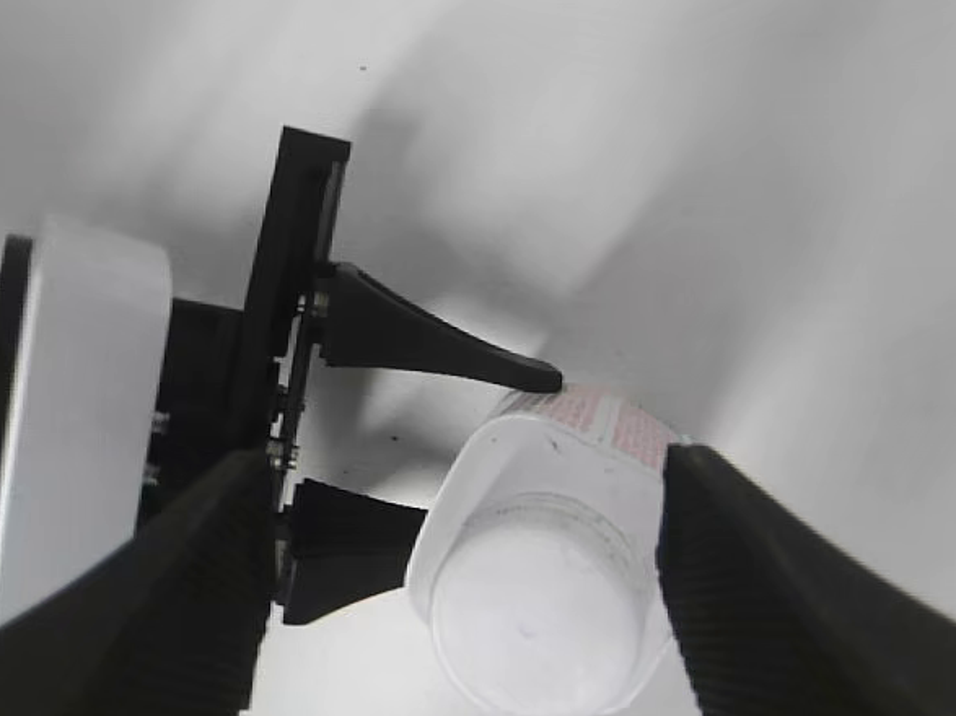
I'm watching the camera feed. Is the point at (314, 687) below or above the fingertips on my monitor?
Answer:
below
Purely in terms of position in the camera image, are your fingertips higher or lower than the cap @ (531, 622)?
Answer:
higher
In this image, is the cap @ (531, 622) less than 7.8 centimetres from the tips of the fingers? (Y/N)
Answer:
Y
